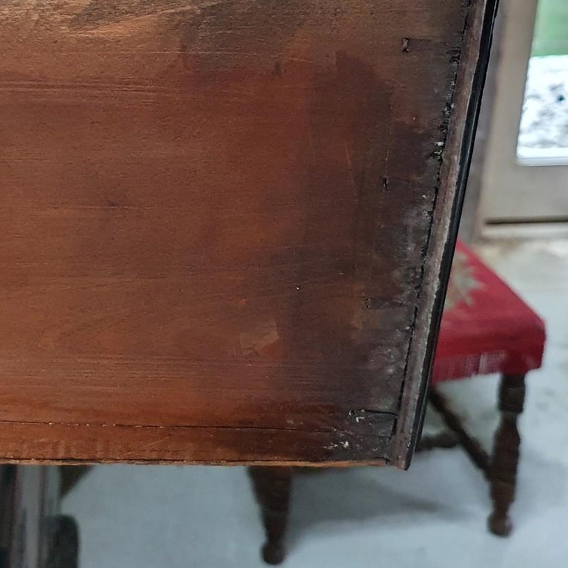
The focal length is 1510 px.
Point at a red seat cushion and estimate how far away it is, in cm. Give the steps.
Pixel: (485, 326)
Edges: (457, 241), (501, 373)
Size in pixels = √((501 − 457)² + (373 − 241)²) = 139 px
Physical size ≈ 27.5 cm
Depth = focal length × physical size / size in pixels = 1510 × 27.5 / 139 = 298.7 cm
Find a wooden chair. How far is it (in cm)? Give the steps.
Pixel: (460, 355)
Edges: (281, 561), (531, 311)
Size in pixels = √((531 − 281)² + (561 − 311)²) = 354 px
Physical size ≈ 70.4 cm
Depth = focal length × physical size / size in pixels = 1510 × 70.4 / 354 = 300.3 cm
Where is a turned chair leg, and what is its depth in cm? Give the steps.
Pixel: (505, 453)
Edges: (497, 535), (514, 374)
Size in pixels = √((514 − 497)² + (535 − 374)²) = 162 px
Physical size ≈ 32.7 cm
Depth = focal length × physical size / size in pixels = 1510 × 32.7 / 162 = 304.8 cm
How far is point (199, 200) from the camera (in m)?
1.559
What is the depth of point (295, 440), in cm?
163.4
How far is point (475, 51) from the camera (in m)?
1.520
